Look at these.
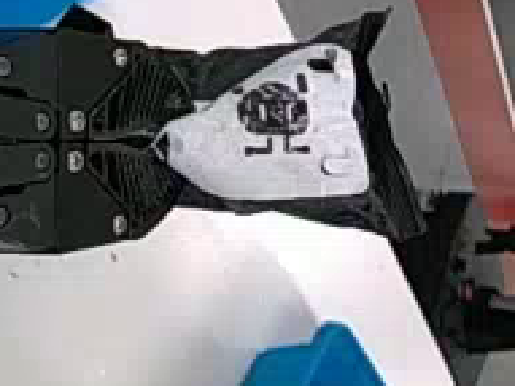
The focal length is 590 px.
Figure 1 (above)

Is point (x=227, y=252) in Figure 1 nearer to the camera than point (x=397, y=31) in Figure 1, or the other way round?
point (x=227, y=252) in Figure 1
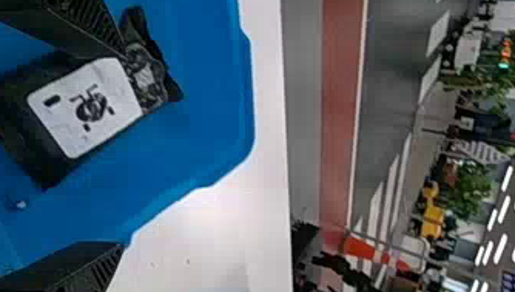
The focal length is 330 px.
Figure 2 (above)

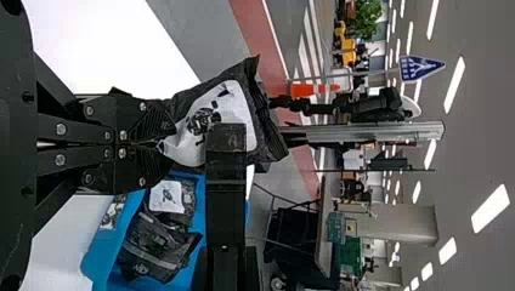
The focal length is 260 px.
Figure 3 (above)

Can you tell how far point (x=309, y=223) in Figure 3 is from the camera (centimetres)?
265
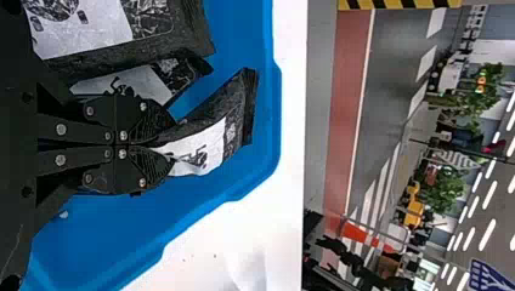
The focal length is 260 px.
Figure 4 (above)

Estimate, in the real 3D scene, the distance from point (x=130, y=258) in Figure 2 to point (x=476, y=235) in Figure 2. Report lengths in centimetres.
1249
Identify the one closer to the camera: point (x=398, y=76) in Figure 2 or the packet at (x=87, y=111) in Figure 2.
packet at (x=87, y=111) in Figure 2
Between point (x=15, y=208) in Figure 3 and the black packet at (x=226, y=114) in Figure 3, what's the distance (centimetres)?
12
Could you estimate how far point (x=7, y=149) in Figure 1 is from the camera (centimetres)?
15
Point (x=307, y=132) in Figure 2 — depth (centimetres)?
248
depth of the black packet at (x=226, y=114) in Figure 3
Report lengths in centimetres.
18
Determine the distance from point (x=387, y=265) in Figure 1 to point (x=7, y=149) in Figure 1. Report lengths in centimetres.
57
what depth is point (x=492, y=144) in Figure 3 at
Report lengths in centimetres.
340
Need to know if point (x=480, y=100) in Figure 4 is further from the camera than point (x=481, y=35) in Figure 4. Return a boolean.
false
